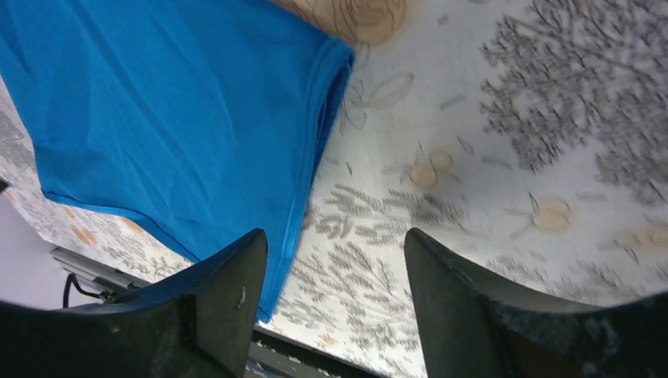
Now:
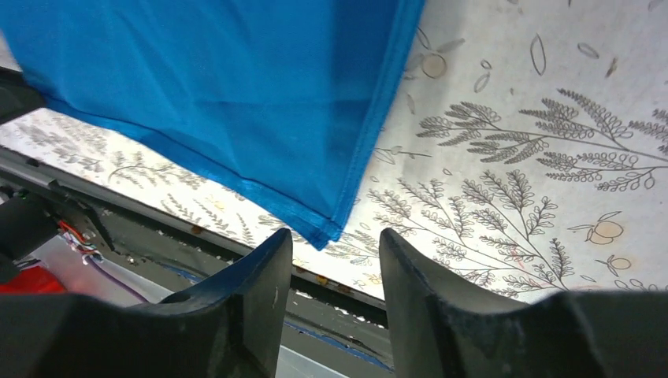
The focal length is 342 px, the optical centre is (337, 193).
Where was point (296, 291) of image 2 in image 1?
[289, 357]
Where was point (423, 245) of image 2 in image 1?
[337, 307]
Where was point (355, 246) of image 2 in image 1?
[301, 313]
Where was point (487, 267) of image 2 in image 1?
[384, 321]
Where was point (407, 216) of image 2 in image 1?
[314, 284]
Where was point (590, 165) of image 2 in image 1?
[385, 233]
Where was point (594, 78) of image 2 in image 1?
[346, 176]
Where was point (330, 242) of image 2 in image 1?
[282, 310]
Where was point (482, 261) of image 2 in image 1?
[378, 317]
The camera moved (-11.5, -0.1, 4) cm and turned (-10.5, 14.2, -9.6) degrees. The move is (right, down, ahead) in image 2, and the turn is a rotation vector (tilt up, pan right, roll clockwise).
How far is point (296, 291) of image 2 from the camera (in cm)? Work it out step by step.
Same point in image 1: (289, 357)
Lens distortion: small
Corrected for the turn = (289, 357) rotated by (10.5, -14.2, 9.6) degrees = (182, 277)
Disparity in x = 182 - 296 = -114 px
Pixels from centre = 182 - 337 = -155 px
Depth = (focal length · move right - pixels from centre · move ahead) / disparity = (342 · (-11.5) - (-155) · 4) / (-114) = (-3933 - (-620)) / (-114) = -3313 / (-114) = 29.1 cm
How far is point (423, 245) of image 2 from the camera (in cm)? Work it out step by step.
Same point in image 1: (337, 307)
Lens distortion: small
Corrected for the turn = (337, 307) rotated by (10.5, -14.2, 9.6) degrees = (238, 235)
Disparity in x = 238 - 423 = -185 px
Pixels from centre = 238 - 337 = -99 px
Depth = (focal length · move right - pixels from centre · move ahead) / disparity = (342 · (-11.5) - (-99) · 4) / (-185) = (-3933 - (-396)) / (-185) = -3537 / (-185) = 19.1 cm
